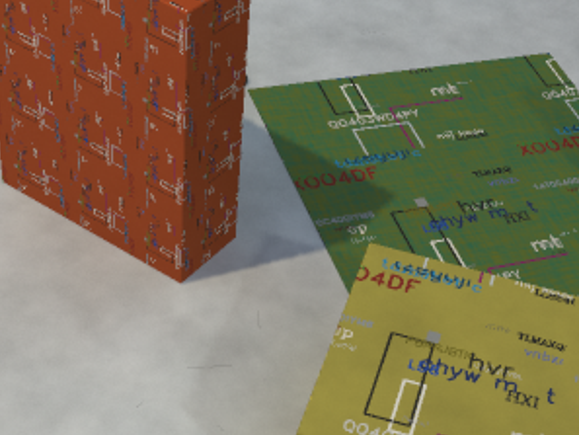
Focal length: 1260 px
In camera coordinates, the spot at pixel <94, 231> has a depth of 861 mm.
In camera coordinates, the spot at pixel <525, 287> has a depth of 742 mm.
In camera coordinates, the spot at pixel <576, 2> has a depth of 1140 mm.
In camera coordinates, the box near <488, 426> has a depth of 661 mm.
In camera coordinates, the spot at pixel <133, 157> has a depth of 792 mm.
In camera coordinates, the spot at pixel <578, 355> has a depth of 703 mm.
